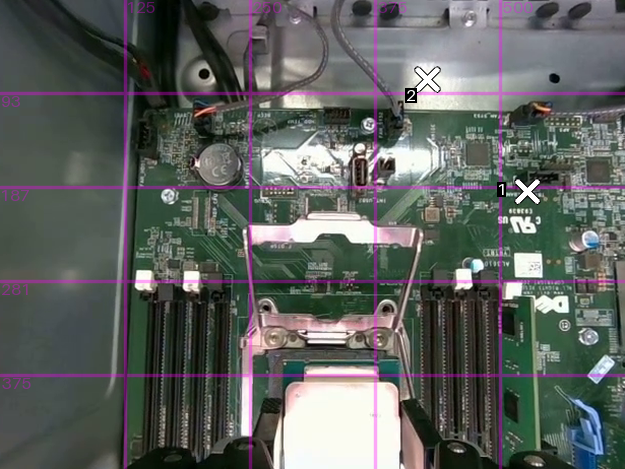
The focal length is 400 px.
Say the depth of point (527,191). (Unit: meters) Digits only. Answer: 0.191
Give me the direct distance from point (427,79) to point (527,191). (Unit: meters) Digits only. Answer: 0.077
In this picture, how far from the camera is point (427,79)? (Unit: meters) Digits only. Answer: 0.212
